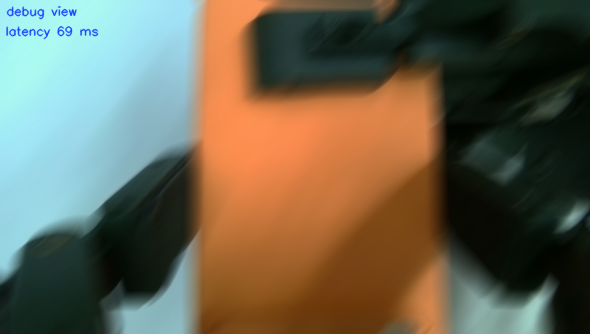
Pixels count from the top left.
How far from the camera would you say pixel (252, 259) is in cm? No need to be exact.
8 centimetres
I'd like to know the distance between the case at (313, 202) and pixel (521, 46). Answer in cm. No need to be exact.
7 centimetres
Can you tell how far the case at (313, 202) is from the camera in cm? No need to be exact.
8 centimetres
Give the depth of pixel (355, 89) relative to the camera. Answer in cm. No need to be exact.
9 centimetres
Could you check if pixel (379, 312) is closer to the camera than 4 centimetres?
no
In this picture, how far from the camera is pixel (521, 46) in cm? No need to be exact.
8 centimetres
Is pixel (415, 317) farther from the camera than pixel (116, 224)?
yes
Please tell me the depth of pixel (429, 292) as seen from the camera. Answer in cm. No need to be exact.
8 centimetres
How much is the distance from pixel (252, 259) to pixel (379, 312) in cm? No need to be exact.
4 centimetres
